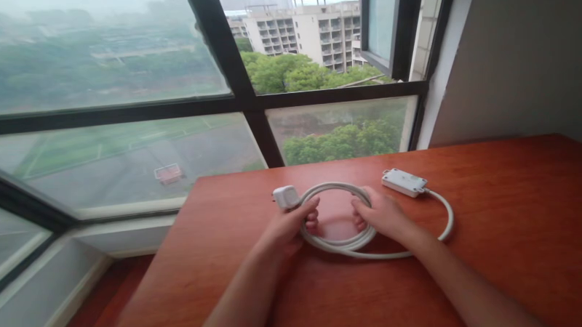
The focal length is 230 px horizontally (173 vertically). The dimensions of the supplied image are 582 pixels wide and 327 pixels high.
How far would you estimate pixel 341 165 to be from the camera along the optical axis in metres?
0.611

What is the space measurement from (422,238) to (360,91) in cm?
51.3

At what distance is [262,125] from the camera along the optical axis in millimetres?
730

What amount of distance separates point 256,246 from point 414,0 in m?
0.771

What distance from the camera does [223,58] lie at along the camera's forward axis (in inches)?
21.69

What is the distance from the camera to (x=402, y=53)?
56.9 cm

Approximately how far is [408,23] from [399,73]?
16.7cm

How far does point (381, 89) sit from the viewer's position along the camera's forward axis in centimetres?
61.0

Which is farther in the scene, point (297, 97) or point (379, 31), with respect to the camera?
point (379, 31)

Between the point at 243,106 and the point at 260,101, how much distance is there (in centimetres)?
5.0

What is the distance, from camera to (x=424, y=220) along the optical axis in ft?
1.311

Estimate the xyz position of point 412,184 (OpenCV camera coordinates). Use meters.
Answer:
(0.251, 0.059, 0.449)

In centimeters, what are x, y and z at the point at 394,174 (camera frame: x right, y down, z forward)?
(22.5, 3.4, 48.0)

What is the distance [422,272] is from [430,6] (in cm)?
87.0

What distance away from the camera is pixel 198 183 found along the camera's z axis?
0.622 metres

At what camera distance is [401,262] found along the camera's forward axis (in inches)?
14.11

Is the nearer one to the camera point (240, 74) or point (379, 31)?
point (240, 74)

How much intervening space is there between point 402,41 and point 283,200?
2.043 ft

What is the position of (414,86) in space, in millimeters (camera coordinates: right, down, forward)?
(361, -301, 602)

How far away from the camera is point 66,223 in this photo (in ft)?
4.270
